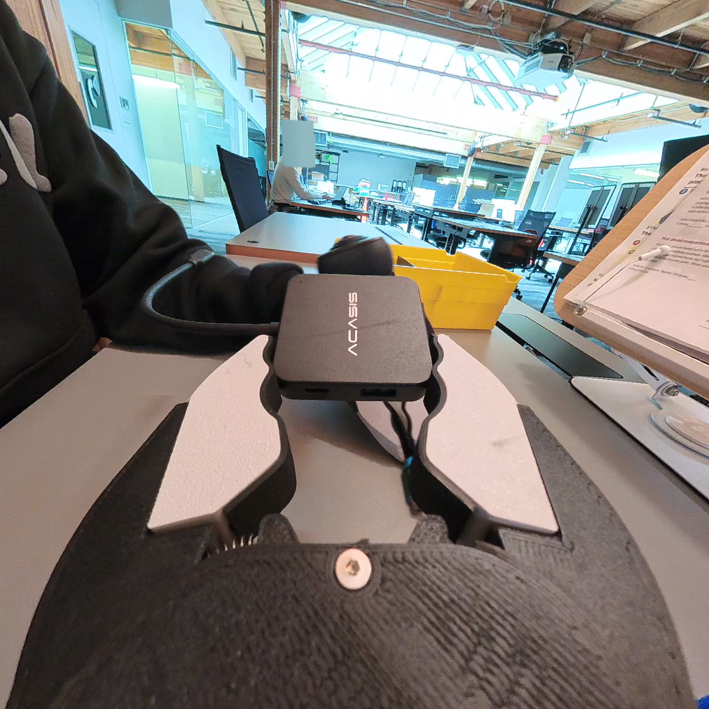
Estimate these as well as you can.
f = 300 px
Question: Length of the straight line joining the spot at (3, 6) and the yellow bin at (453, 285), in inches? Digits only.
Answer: 20.8

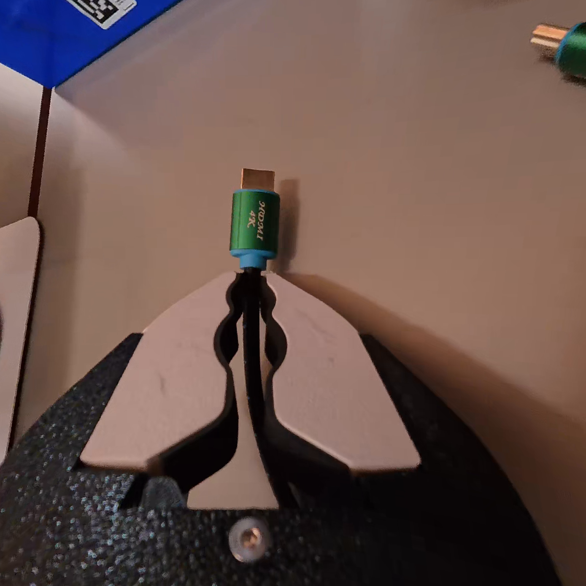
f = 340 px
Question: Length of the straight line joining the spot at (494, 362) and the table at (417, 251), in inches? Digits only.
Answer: 1.7

